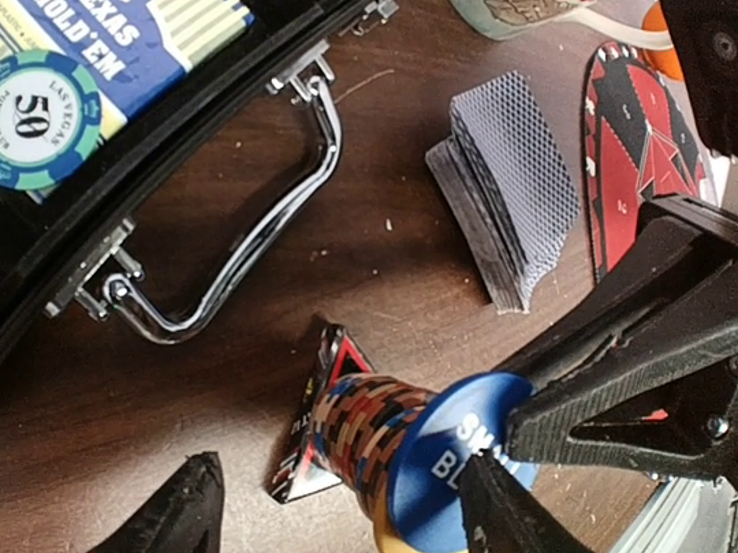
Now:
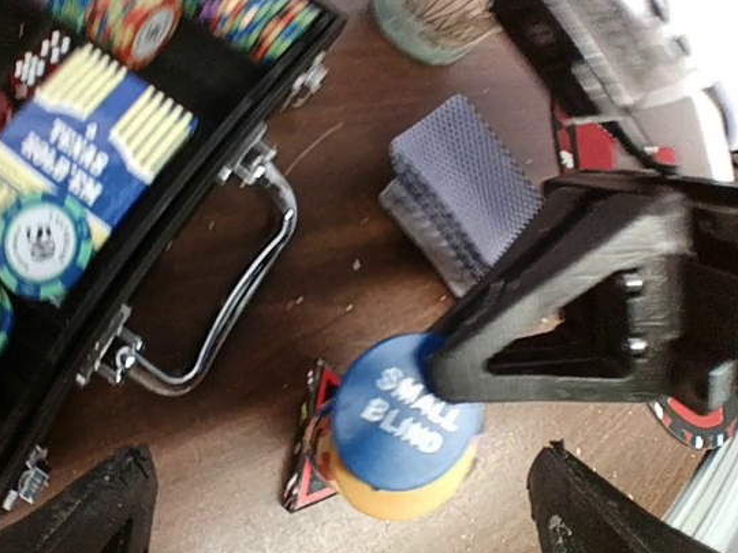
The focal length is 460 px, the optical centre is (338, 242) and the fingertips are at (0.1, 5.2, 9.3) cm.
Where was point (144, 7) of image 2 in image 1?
out of view
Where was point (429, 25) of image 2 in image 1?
out of view
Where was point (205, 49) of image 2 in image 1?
out of view
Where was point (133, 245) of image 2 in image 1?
[157, 139]
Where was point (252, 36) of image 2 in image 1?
out of view
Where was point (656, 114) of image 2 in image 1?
out of view
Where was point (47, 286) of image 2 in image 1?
[29, 173]
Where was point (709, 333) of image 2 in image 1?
out of view
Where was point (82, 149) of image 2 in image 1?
[108, 16]
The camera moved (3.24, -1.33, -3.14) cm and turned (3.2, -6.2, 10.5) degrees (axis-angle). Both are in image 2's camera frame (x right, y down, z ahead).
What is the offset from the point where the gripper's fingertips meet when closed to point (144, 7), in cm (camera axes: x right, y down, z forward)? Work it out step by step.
Match in image 1: out of view, so can't triangulate
Estimated depth ≈ 16.6 cm
Right of the camera ≈ -8.2 cm
Down from the camera ≈ -10.0 cm
From the fingertips = (right, down, depth) − fingertips = (-8.2, -10.0, 16.6) − (0.1, 5.2, 9.3) = (-8.3, -15.2, 7.3) cm
Between the fingers? no
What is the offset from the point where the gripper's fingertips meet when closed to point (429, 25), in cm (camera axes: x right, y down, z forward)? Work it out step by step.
Match in image 1: out of view, so can't triangulate
Estimated depth ≈ 25.2 cm
Right of the camera ≈ 5.5 cm
Down from the camera ≈ -13.1 cm
From the fingertips = (right, down, depth) − fingertips = (5.5, -13.1, 25.2) − (0.1, 5.2, 9.3) = (5.4, -18.3, 15.9) cm
Between the fingers? no
